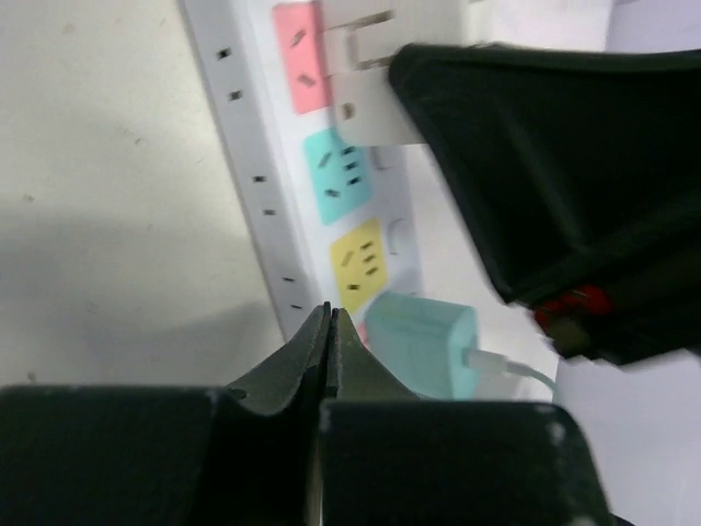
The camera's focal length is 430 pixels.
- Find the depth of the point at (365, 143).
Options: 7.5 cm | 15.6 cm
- 15.6 cm
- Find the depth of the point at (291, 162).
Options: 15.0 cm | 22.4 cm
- 15.0 cm
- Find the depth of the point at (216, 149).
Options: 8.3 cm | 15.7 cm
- 15.7 cm
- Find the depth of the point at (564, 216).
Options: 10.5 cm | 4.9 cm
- 10.5 cm
